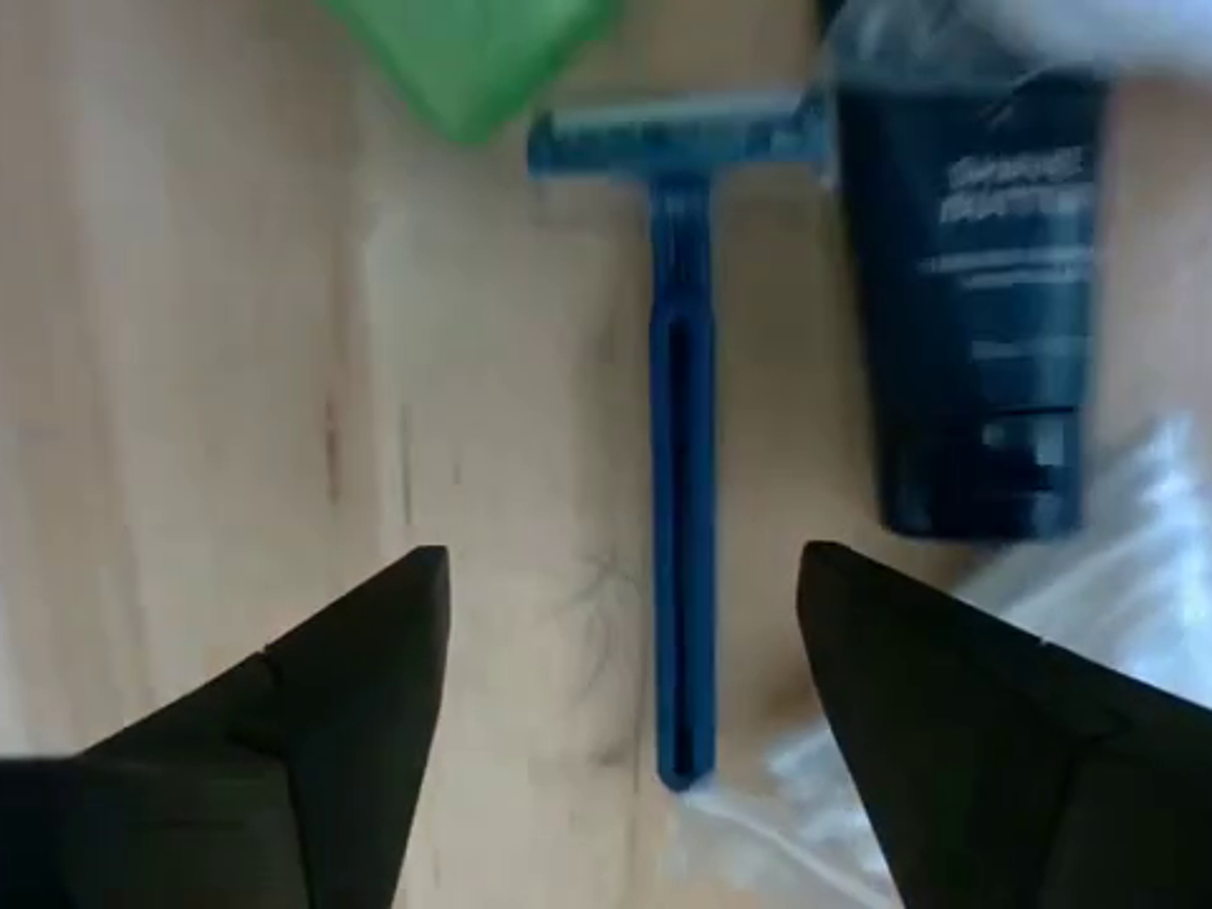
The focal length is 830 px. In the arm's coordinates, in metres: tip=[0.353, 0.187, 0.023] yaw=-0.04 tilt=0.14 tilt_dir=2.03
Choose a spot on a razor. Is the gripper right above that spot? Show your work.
Razor: pixel (680, 433)
Going straight down, the gripper lands at: (639, 524)
Offset right in the image: about 0.006 m
Offset up in the image: about 0.015 m
Image right, in the arm's axes = (cos(yaw), sin(yaw)) = (cos(-0.04), sin(-0.04)) = (0.999, -0.040)
Image up, in the arm's axes = (-sin(yaw), cos(yaw)) = (0.040, 0.999)
Move = offset right * image right + offset up * image up = 0.006 * (0.999, -0.040) + 0.015 * (0.040, 0.999) = (0.007, 0.015) m
New position = tip + move = (0.353, 0.187) + (0.007, 0.015) = (0.360, 0.202) m
Length of the move = sqrt(0.007^2 + 0.015^2) = 0.017 m
Lined up (within 0.02 m)? 0.017 < 0.02, so yes
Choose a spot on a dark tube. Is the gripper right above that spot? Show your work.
Dark tube: pixel (983, 301)
Going straight down, the gripper lands at: (639, 524)
Offset right in the image: about 0.048 m
Offset up in the image: about 0.037 m
Image right, in the arm's axes = (cos(yaw), sin(yaw)) = (cos(-0.04), sin(-0.04)) = (0.999, -0.040)
Image up, in the arm's axes = (-sin(yaw), cos(yaw)) = (0.040, 0.999)
Move = offset right * image right + offset up * image up = 0.048 * (0.999, -0.040) + 0.037 * (0.040, 0.999) = (0.049, 0.035) m
New position = tip + move = (0.353, 0.187) + (0.049, 0.035) = (0.402, 0.222) m
Length of the move = sqrt(0.049^2 + 0.035^2) = 0.060 m
Lined up (within 0.02 m)? 0.060 >= 0.02, so no
